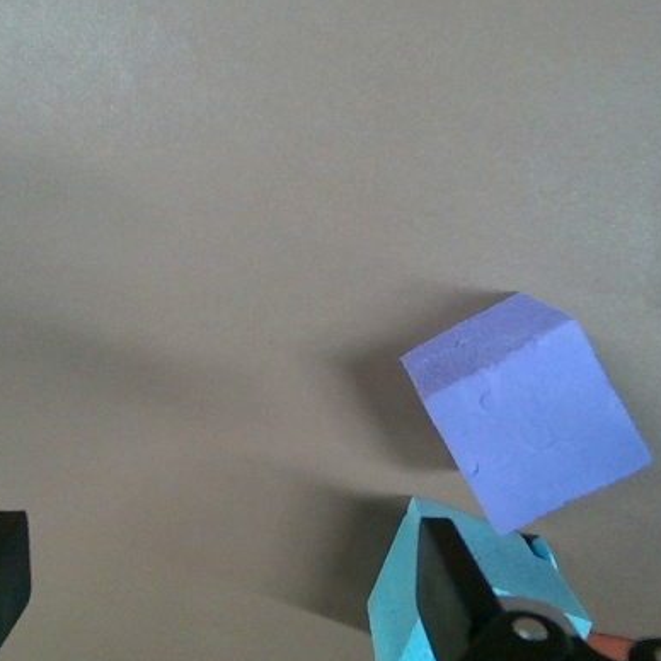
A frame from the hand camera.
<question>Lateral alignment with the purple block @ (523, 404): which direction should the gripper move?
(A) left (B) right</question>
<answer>B</answer>
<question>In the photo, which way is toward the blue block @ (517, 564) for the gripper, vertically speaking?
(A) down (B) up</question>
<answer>A</answer>
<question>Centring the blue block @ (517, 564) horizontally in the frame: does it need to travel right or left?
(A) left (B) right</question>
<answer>A</answer>
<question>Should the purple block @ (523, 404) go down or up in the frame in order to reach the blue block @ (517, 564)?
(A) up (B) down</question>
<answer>B</answer>
